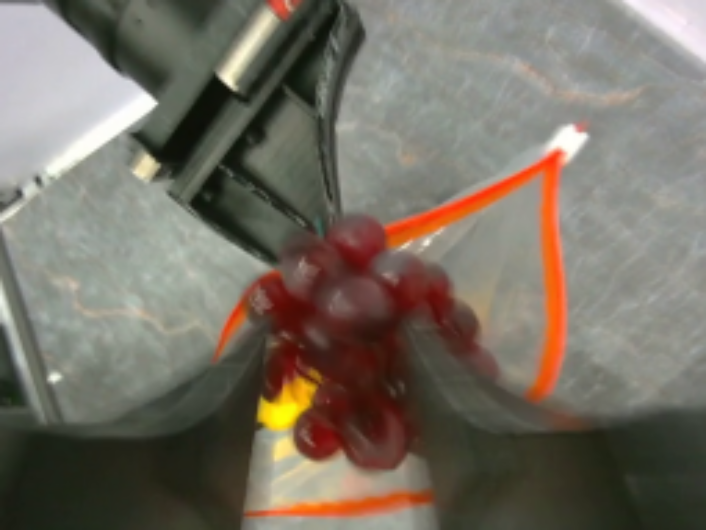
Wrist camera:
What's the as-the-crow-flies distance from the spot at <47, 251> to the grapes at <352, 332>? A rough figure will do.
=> Around 528 mm
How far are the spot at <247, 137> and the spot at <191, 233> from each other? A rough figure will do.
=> Around 335 mm
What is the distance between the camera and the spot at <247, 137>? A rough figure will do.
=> Around 180 mm
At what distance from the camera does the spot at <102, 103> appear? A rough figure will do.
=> Around 583 mm
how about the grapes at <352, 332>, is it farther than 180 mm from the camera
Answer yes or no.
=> No
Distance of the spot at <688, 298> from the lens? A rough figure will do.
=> Around 369 mm
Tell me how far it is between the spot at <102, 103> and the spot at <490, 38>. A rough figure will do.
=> Around 479 mm
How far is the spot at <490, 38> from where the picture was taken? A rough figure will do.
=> Around 480 mm
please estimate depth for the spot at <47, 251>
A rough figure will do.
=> Around 525 mm
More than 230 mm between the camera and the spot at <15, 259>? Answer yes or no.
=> Yes
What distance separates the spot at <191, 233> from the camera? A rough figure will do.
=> Around 488 mm
